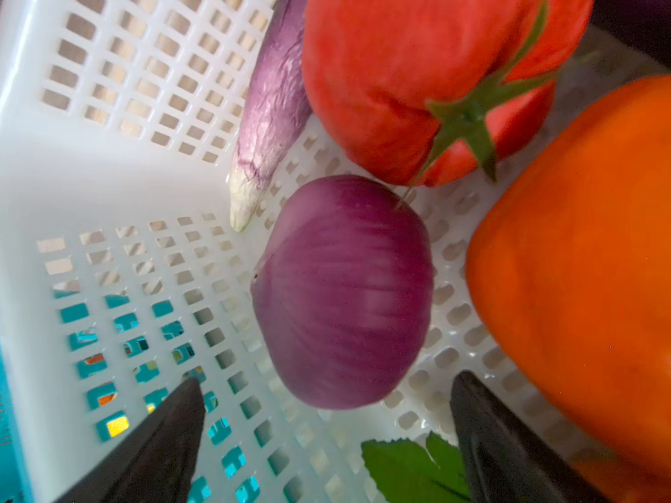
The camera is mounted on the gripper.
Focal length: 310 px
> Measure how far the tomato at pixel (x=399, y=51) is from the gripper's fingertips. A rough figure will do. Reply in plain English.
Distance from the fingertips to the tomato at pixel (x=399, y=51): 9 cm.
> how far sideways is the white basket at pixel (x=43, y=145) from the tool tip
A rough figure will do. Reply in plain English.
Centering the tool tip on the white basket at pixel (x=43, y=145) calls for a sideways translation of 12 cm left.
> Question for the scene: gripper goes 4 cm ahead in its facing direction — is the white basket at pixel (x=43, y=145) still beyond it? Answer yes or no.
Yes.
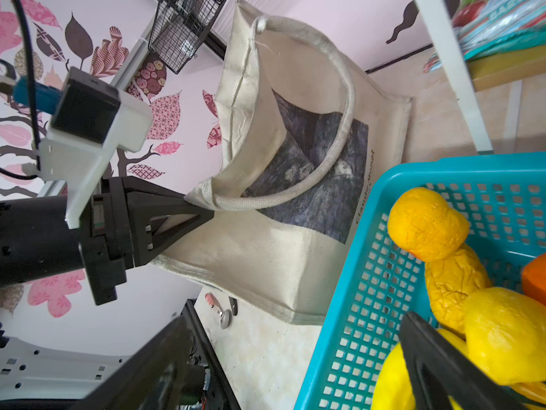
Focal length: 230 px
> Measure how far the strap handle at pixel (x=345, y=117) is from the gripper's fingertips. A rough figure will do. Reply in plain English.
Distance from the fingertips to the strap handle at pixel (x=345, y=117): 26 cm.
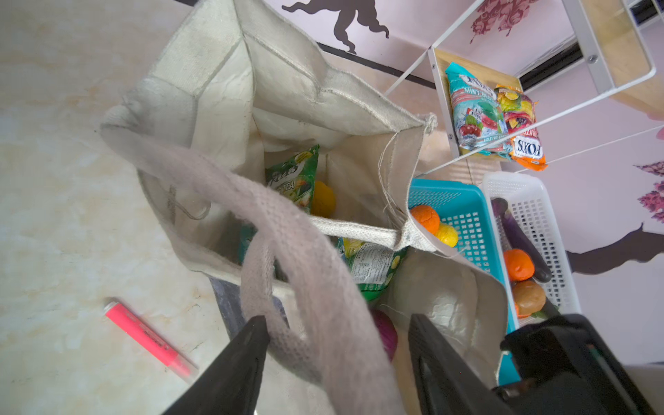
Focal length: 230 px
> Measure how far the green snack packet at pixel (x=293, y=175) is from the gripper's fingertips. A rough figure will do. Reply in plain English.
Distance from the fingertips to the green snack packet at pixel (x=293, y=175): 26 cm.
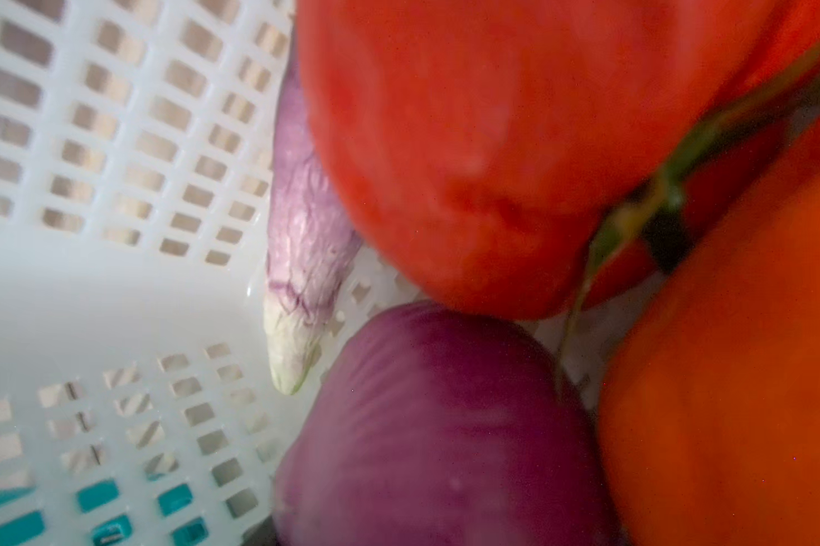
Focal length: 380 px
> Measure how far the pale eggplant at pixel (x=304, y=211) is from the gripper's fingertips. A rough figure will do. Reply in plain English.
Distance from the fingertips to the pale eggplant at pixel (x=304, y=211): 8 cm.
